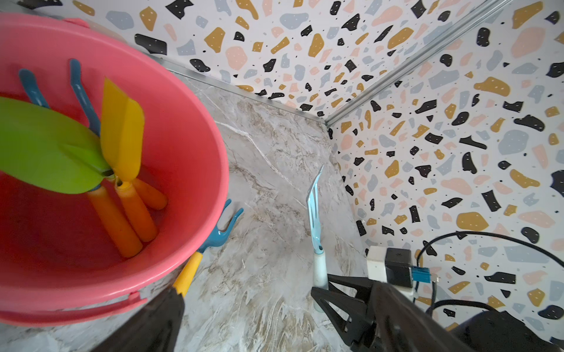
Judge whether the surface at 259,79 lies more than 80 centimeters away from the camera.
Nope
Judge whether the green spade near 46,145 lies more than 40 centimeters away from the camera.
Nope
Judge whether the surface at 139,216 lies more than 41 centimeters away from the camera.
Nope
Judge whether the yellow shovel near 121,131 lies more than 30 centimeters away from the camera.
Nope
